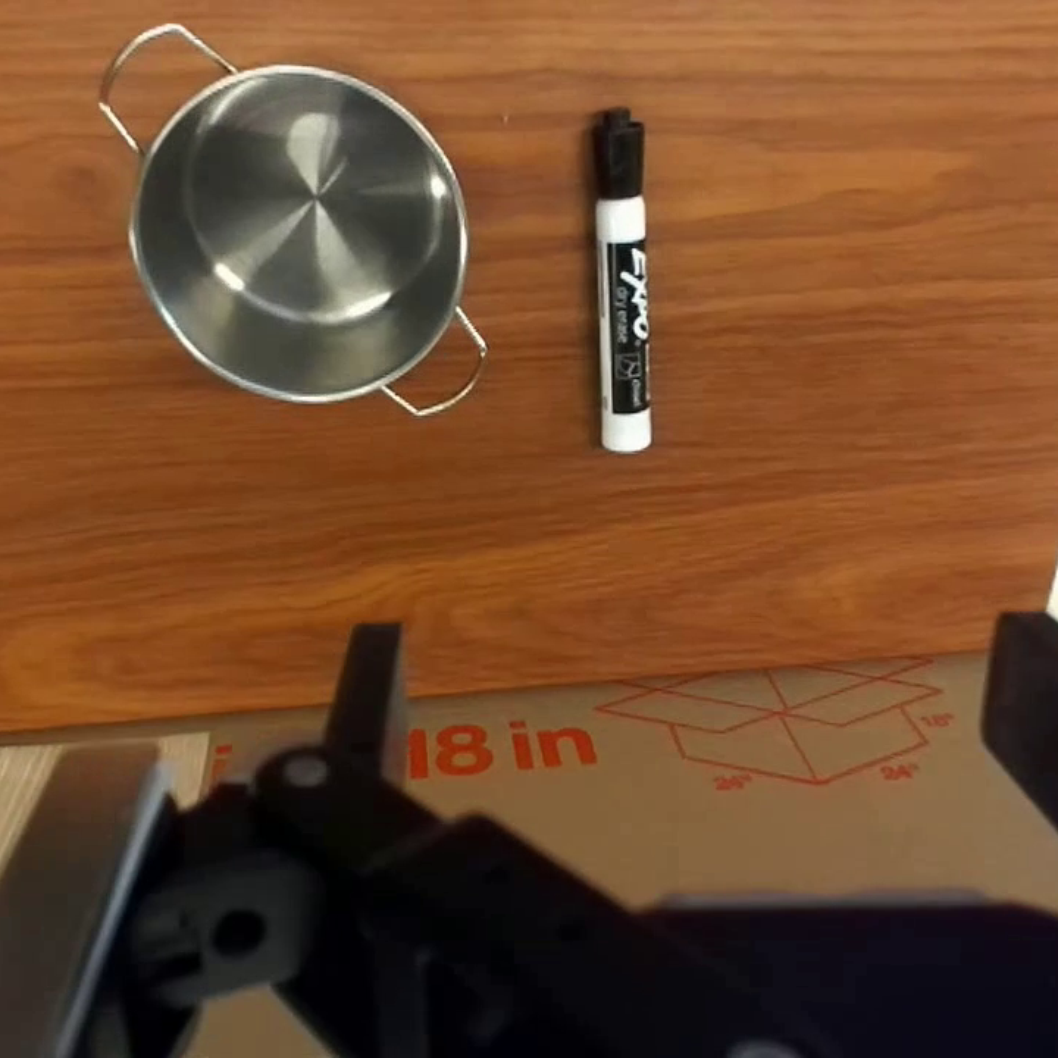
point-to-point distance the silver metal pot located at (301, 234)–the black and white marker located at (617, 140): 0.113 meters
